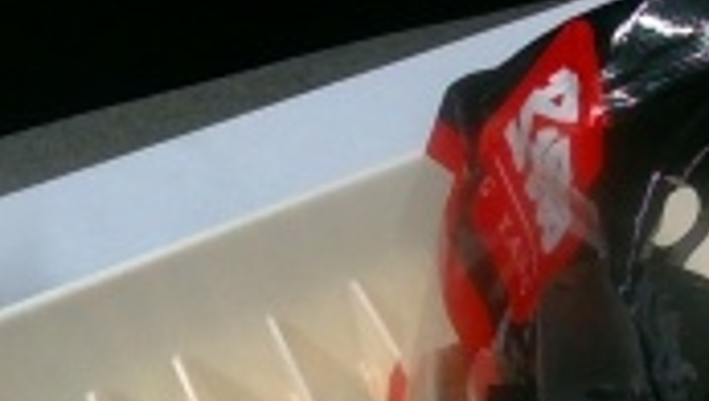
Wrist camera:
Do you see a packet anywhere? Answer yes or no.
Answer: Yes.
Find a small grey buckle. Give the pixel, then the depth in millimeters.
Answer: The camera can't see the small grey buckle from here.
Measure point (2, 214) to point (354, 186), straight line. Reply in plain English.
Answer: The real-world distance between point (2, 214) and point (354, 186) is approximately 221 mm.
